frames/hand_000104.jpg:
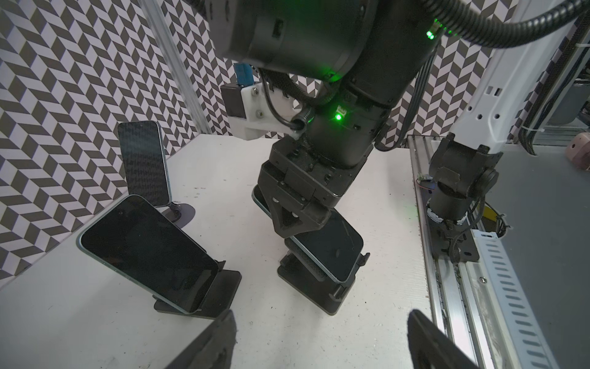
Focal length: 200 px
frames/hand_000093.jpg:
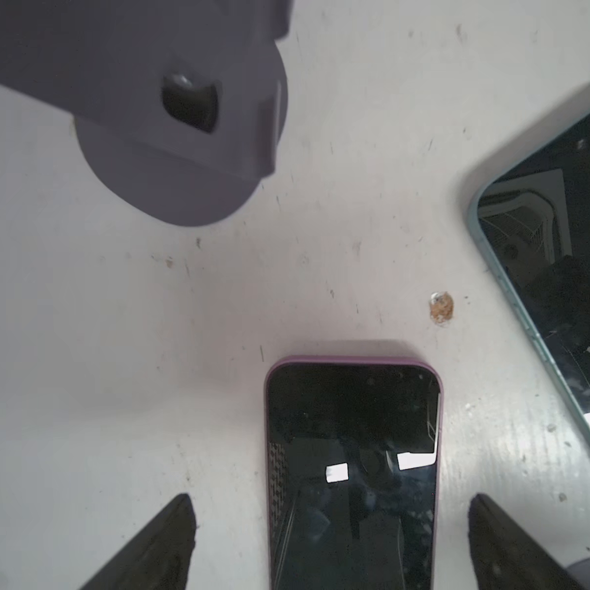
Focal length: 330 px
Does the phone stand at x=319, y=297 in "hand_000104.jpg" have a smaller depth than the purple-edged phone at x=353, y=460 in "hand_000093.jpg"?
No.
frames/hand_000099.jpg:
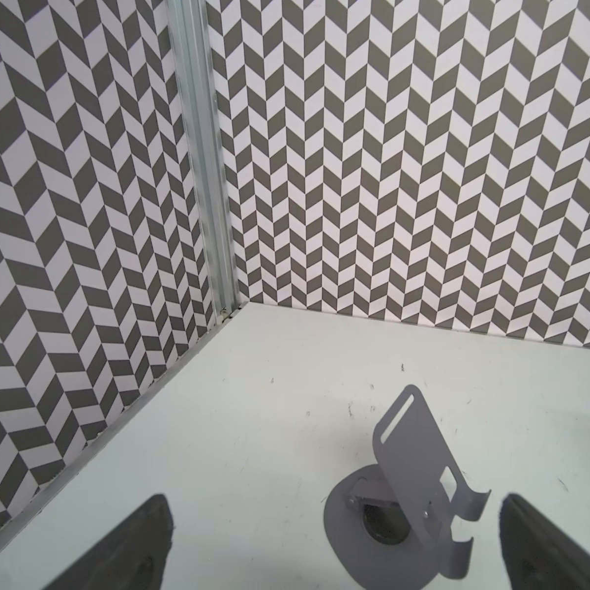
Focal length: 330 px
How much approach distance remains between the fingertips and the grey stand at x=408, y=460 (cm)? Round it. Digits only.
7
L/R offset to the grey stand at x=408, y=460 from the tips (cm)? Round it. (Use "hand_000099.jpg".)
right: 5
